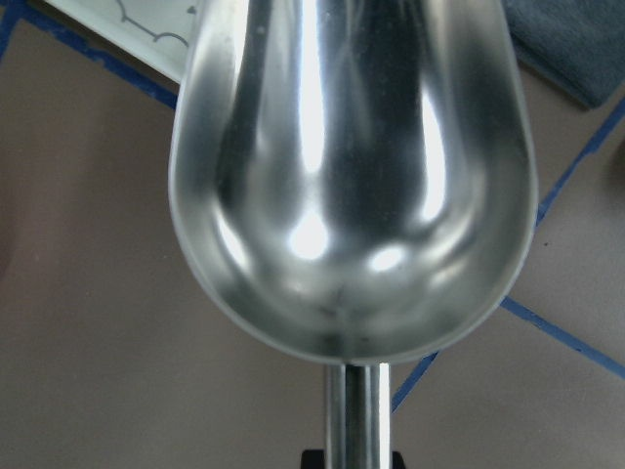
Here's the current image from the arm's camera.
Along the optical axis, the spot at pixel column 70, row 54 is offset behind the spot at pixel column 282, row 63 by 13.9 centimeters.
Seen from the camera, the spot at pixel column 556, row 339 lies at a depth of 38.7 centimeters.
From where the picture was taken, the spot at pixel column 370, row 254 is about 14.4 centimeters away.
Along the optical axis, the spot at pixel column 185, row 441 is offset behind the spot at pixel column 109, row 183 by 6.8 centimeters.
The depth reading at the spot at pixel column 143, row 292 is 35.5 centimeters.
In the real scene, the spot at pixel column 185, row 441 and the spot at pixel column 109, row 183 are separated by 23.2 centimeters, point to point.
